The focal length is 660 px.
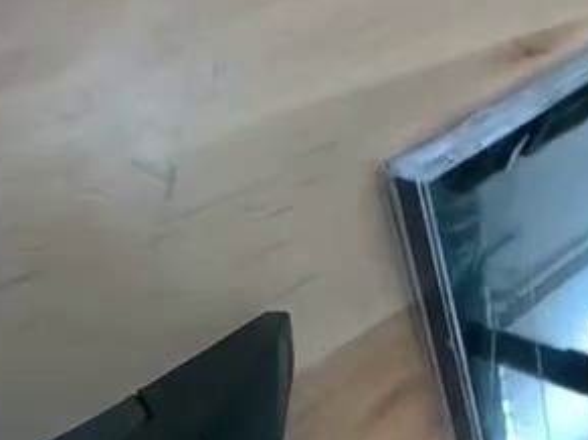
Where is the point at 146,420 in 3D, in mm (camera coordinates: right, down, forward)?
(-15, 21, 71)

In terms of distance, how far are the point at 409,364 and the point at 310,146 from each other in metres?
0.05

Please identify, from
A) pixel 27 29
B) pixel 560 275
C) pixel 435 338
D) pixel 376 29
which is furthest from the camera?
pixel 560 275

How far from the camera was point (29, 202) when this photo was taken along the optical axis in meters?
0.09

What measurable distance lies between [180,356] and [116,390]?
1.0 centimetres

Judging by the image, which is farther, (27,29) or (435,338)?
(435,338)

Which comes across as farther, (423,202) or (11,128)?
(423,202)

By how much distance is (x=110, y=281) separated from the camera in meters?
0.10

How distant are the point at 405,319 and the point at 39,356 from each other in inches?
2.72

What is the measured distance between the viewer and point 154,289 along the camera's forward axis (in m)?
0.10

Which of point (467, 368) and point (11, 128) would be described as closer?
point (11, 128)

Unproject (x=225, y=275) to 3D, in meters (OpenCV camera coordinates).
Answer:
(-0.010, 0.009, 0.106)

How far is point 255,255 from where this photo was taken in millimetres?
109

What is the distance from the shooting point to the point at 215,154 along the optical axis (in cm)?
10.2

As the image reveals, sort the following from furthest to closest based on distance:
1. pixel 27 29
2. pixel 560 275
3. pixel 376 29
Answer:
pixel 560 275
pixel 376 29
pixel 27 29

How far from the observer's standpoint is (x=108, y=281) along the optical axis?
0.10 meters

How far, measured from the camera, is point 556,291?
16.3cm

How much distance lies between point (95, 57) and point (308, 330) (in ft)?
0.19

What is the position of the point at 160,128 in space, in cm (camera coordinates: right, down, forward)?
(-1.8, -1.3, 9.6)

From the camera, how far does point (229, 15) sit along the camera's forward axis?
0.326ft

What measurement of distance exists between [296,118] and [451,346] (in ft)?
0.21

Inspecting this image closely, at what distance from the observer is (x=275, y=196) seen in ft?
0.36
